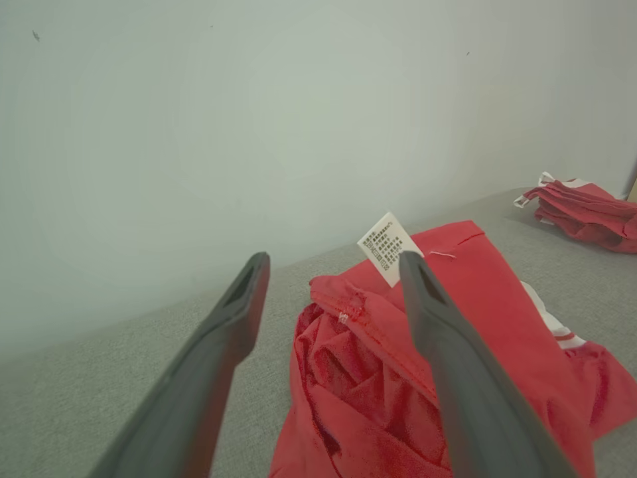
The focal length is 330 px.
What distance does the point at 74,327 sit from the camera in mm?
431

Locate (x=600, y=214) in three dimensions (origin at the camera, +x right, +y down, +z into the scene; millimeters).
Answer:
(316, -29, 343)

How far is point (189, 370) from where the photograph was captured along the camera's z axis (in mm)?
67

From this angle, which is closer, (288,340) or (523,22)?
(288,340)

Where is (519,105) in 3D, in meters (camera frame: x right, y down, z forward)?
(0.416, -0.277, 0.653)

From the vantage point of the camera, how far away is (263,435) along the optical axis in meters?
0.184

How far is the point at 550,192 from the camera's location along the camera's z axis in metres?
0.383

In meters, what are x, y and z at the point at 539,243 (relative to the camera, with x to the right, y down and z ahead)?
(0.260, 0.005, 0.367)

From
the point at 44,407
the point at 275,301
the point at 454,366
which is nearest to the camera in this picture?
the point at 454,366

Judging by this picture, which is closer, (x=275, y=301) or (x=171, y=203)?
(x=275, y=301)

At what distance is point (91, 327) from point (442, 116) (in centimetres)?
64.7

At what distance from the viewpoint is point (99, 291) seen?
42.9 cm

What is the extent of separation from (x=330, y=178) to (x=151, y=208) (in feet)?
0.857

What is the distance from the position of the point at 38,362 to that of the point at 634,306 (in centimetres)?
50.5

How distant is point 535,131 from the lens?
70.7cm

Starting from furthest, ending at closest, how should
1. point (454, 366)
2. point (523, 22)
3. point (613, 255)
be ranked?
point (523, 22), point (613, 255), point (454, 366)

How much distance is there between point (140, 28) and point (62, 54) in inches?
3.21

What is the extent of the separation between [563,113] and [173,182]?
0.843 meters

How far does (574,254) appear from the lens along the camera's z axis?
1.121ft

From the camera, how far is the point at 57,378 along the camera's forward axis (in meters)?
0.228

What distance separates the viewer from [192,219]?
1.475 ft

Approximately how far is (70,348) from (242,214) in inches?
10.62

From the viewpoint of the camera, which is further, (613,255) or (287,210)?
(287,210)
